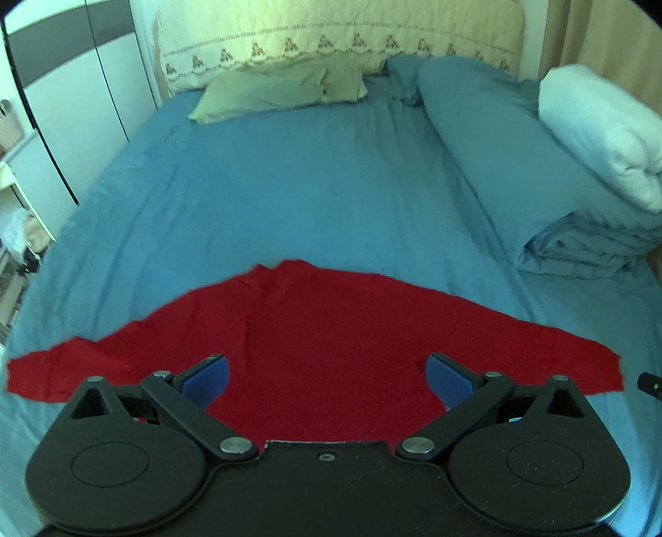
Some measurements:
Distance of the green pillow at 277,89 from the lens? Roughly 37.3 in.
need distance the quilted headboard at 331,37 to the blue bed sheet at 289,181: Roughly 37.3 in.
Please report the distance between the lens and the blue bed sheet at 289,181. Roughly 27.4 in.
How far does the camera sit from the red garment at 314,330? Roughly 18.0 in.
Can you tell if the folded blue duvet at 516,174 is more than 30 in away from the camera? No.
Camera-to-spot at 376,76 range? Roughly 44.7 in.
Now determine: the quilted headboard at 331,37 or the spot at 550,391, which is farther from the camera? The quilted headboard at 331,37.
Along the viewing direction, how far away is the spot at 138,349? Roughly 17.1 in.
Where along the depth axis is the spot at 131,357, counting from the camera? Roughly 16.8 in.
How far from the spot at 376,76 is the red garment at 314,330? Roughly 48.4 in.
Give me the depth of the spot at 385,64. Roughly 44.7 in.
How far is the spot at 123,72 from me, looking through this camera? Roughly 37.5 in.
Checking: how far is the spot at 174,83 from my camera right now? Roughly 45.7 in.
